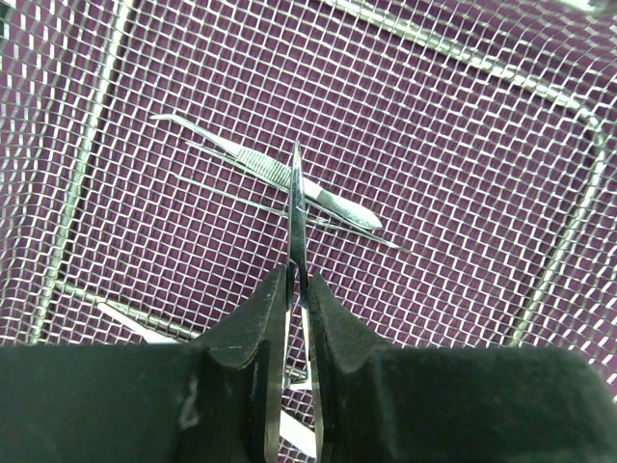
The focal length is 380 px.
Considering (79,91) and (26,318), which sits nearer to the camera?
(79,91)

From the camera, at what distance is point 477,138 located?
158 mm

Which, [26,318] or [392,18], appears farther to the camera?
[26,318]

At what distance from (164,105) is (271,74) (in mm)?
46

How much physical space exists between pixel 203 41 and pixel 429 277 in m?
0.138

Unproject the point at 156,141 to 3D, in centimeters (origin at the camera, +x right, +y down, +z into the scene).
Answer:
(-6.0, -3.9, 15.7)

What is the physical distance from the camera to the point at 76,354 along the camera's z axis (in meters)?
0.033

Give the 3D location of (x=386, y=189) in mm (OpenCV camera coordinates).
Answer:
(36, -19, 162)

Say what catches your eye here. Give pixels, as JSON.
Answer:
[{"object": "mesh", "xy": [569, 231]}]

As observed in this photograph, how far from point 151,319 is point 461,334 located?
143mm

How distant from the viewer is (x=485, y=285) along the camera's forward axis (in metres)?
0.170

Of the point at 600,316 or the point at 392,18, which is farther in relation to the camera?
the point at 600,316

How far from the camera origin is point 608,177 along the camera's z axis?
6.31 inches

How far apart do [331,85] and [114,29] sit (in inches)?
3.53

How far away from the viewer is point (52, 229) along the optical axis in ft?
0.543

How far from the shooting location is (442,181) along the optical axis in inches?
6.33

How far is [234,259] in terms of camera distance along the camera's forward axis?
0.168 meters

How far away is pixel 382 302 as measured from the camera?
0.171 metres
